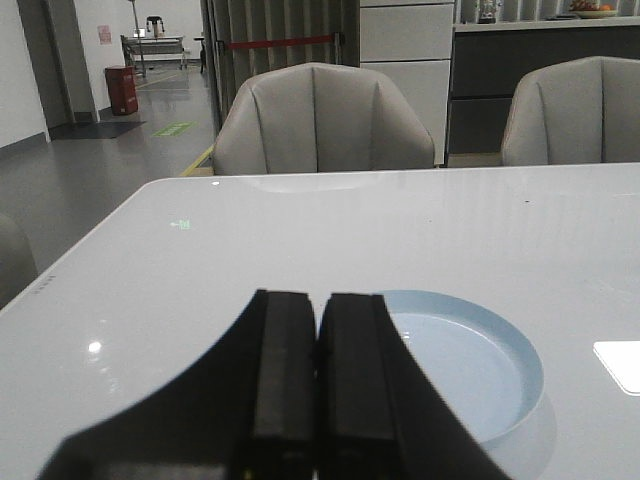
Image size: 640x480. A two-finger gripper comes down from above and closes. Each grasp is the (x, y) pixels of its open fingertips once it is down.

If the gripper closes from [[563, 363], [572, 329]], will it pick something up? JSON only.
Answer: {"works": false, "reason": "misses"}

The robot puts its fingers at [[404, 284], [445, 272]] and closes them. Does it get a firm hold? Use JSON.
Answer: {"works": false, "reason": "misses"}

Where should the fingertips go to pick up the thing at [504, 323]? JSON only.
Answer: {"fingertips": [[482, 340], [496, 310]]}

